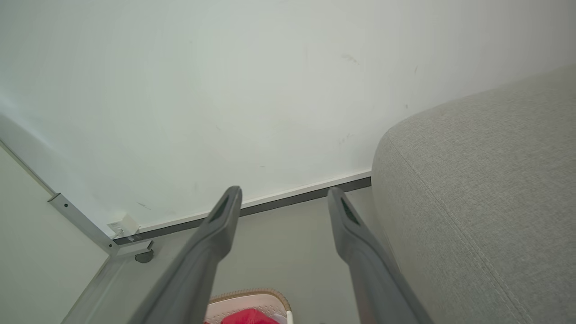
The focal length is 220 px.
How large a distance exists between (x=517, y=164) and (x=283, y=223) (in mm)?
654

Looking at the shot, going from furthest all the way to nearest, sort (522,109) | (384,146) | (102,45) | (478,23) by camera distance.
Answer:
(102,45), (478,23), (384,146), (522,109)

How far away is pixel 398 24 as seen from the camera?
1.679 ft

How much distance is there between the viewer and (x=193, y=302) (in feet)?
0.202

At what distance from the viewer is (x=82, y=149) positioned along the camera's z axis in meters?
0.756

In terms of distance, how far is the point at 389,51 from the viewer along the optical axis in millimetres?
546

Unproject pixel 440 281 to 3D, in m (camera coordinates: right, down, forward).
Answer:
(0.169, 0.112, 0.233)

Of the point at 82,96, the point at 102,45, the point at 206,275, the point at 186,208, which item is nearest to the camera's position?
the point at 206,275

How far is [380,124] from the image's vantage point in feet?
2.156

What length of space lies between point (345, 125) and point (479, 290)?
0.545m

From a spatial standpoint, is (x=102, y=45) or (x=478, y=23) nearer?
(x=478, y=23)

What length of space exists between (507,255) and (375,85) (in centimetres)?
52.9

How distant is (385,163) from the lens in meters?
0.389

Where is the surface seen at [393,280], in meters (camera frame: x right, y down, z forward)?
(0.031, 0.030, 0.063)

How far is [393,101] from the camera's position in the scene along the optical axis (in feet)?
2.019

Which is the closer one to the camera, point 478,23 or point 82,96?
point 478,23

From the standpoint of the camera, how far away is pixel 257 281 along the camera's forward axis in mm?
640

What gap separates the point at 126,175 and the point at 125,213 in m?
0.213

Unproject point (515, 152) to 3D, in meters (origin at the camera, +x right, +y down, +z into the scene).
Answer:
(0.259, -0.030, 0.234)

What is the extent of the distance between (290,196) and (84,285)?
31.07 inches

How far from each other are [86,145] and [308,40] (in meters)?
0.817

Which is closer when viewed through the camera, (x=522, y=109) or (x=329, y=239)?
(x=522, y=109)

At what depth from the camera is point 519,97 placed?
302 mm
